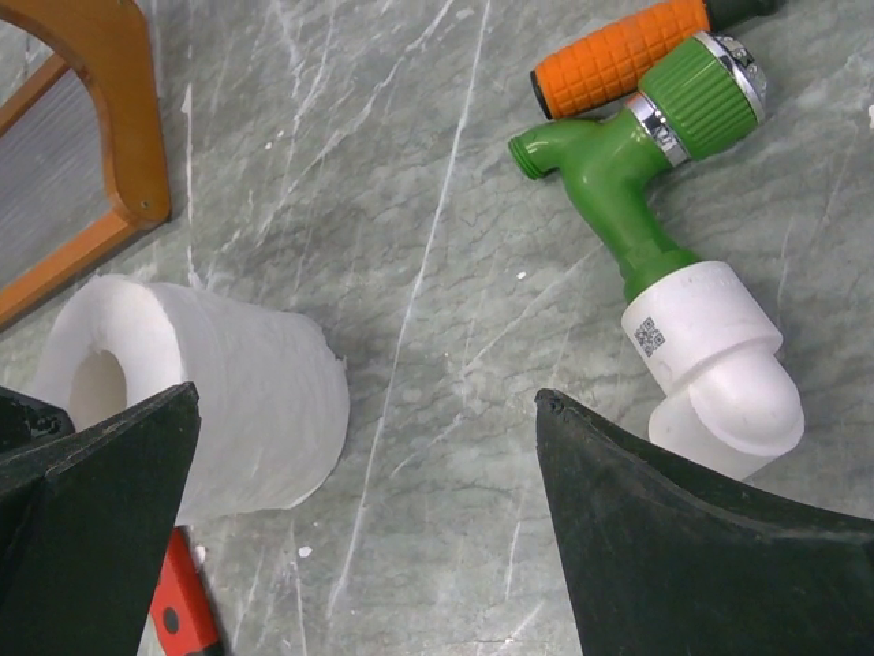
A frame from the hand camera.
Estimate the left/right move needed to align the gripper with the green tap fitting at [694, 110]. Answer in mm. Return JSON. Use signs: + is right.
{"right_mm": 108}
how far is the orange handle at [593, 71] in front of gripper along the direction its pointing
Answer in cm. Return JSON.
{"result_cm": 13.8}
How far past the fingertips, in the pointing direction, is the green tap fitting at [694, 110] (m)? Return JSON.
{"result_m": 0.099}
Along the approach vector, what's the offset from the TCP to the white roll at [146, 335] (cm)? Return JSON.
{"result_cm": 5.9}
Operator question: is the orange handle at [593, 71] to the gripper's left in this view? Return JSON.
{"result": false}
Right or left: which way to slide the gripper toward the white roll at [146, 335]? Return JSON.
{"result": "left"}
